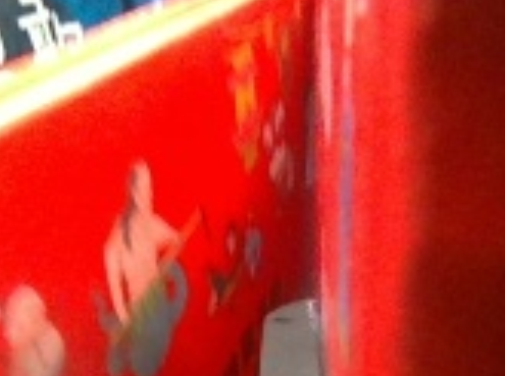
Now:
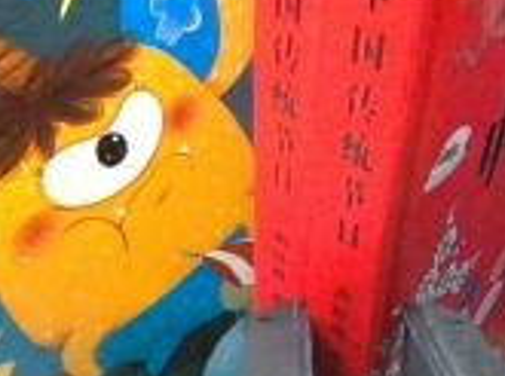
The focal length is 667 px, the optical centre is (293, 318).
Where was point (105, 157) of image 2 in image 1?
out of view
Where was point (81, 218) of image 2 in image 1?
out of view
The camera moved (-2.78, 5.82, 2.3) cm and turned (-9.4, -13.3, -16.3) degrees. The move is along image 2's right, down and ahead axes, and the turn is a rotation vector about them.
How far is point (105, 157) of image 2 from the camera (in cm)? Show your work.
Same point in image 1: out of view, so can't triangulate
Depth by eye ~ 16.2 cm
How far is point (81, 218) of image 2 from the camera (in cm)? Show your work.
Same point in image 1: out of view, so can't triangulate
Depth by eye ~ 16.4 cm
